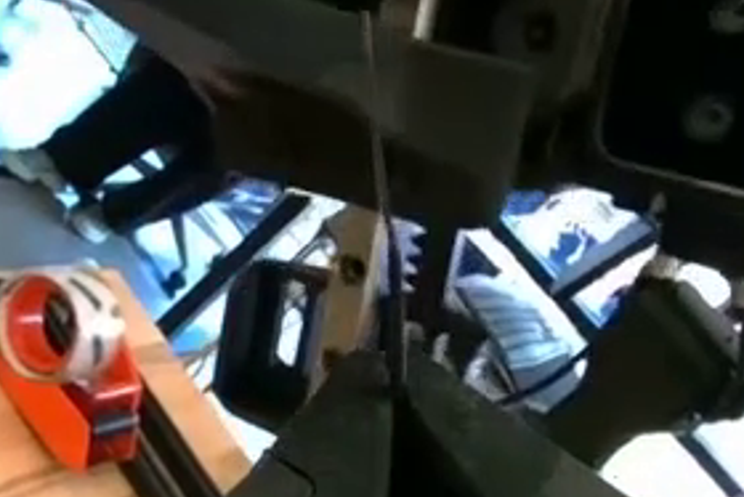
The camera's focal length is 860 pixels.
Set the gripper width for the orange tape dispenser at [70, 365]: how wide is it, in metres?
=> approx. 0.106 m
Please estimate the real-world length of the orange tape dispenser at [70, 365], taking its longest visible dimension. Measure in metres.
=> approx. 0.157 m
